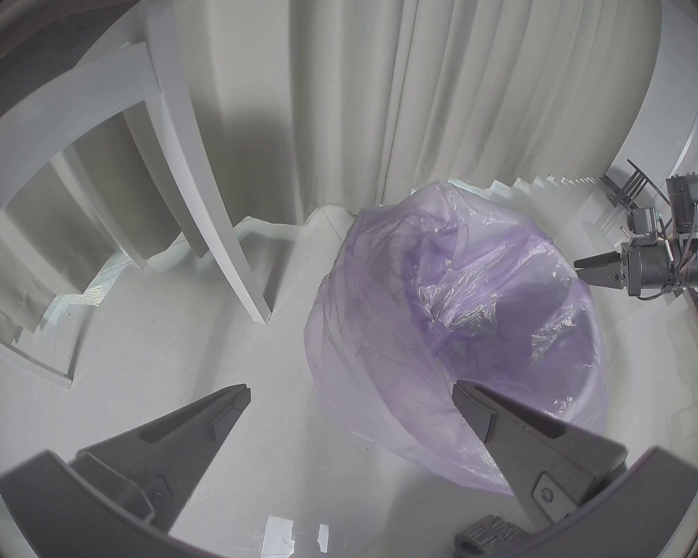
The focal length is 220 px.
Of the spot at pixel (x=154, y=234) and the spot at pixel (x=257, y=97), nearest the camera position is the spot at pixel (x=257, y=97).
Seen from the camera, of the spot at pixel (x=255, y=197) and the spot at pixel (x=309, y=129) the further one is the spot at pixel (x=255, y=197).
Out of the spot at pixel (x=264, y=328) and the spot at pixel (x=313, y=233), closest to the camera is the spot at pixel (x=264, y=328).
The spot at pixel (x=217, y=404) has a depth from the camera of 2.8 in.
